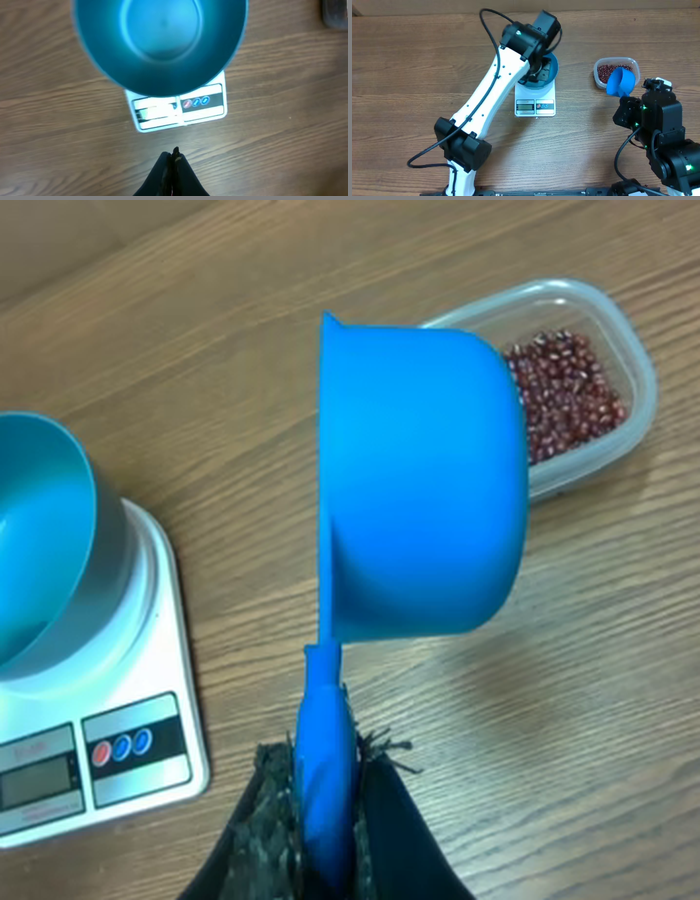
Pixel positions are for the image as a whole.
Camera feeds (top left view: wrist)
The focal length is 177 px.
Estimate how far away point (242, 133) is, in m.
0.32
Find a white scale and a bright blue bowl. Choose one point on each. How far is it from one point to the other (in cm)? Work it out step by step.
White scale: pixel (179, 109), depth ≈ 28.3 cm
Bright blue bowl: pixel (160, 44), depth ≈ 24.2 cm
Gap in the image plane ≈ 9.5 cm
Depth gap = 28.3 - 24.2 = 4.1 cm
Total distance = √(gap in the image plane² + depth gap²) = √(9.5² + 4.1²) = 10.3 cm
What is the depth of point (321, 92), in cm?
30.1
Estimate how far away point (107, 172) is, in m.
0.33
